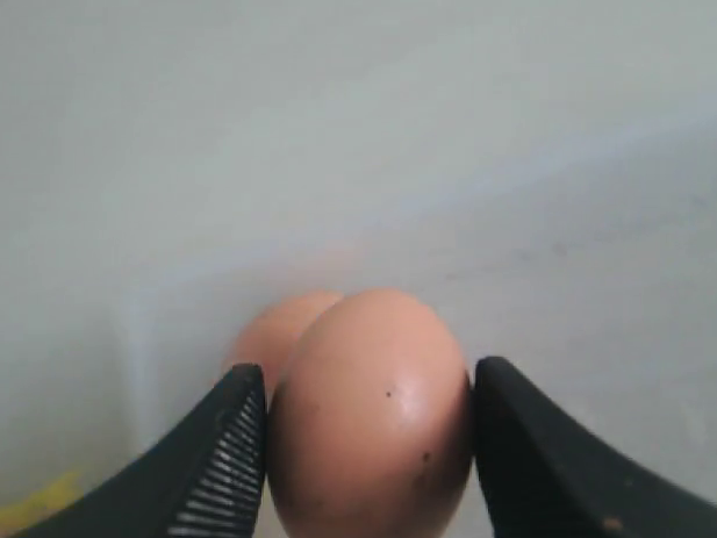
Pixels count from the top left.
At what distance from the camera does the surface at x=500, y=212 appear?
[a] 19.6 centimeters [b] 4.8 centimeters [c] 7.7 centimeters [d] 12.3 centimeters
[a]
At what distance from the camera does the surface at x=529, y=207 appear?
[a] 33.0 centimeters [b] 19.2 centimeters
[b]
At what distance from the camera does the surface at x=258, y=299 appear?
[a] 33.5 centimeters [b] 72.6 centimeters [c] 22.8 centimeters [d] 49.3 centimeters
[c]
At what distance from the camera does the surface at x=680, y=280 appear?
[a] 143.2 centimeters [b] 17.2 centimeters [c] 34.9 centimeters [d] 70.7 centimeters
[b]
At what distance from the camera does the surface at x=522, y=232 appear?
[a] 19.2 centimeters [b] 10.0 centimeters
[a]
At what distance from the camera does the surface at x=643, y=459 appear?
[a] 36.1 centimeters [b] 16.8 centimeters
[b]
